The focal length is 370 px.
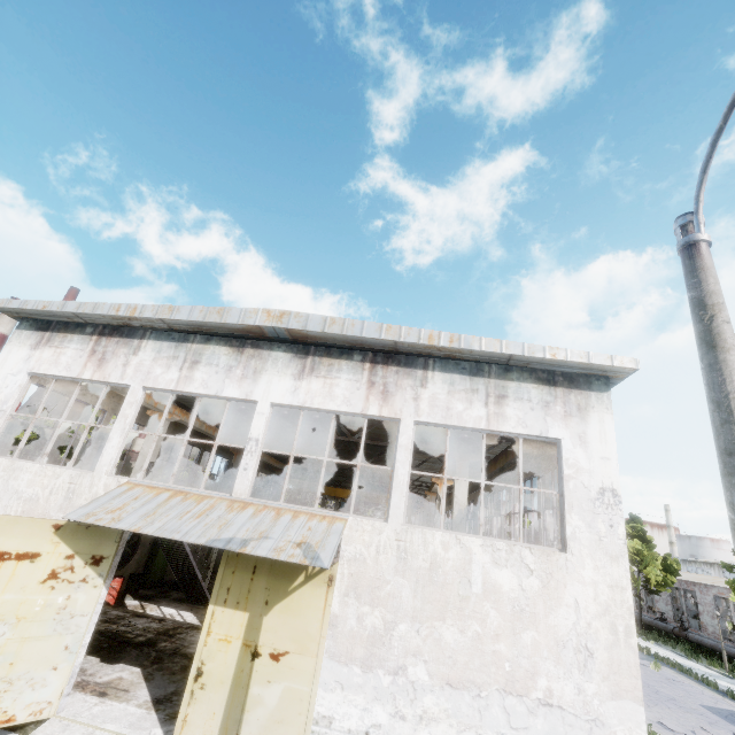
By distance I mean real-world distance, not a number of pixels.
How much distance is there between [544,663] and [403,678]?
9.63ft

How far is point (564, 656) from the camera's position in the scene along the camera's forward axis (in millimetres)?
7605

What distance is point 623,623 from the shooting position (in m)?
7.73

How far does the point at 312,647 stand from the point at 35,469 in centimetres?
908

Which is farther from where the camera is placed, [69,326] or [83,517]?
[69,326]

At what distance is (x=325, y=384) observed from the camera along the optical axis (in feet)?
34.6

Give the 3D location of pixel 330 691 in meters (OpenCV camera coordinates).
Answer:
(-0.79, 6.82, 7.73)

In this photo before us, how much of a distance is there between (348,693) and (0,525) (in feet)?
26.8

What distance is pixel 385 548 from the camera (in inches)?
343

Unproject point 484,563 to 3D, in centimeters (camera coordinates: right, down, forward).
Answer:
(267, 448, 841)

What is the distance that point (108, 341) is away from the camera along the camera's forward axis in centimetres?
1184

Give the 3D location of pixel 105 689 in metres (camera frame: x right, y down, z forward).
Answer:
(-6.70, 8.22, 9.38)

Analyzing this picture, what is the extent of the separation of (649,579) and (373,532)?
125 feet

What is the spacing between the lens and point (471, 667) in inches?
302

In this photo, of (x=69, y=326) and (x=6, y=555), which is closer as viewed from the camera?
(x=6, y=555)

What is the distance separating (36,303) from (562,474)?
1653 centimetres

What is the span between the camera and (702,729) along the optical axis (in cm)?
1427

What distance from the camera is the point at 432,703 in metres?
7.50

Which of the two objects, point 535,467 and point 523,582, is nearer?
point 523,582

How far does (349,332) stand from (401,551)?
227 inches

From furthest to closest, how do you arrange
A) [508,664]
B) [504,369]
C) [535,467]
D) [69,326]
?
[535,467], [69,326], [504,369], [508,664]

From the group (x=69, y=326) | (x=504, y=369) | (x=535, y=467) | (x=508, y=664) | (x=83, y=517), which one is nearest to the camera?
(x=508, y=664)

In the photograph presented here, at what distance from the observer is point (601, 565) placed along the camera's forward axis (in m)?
8.18
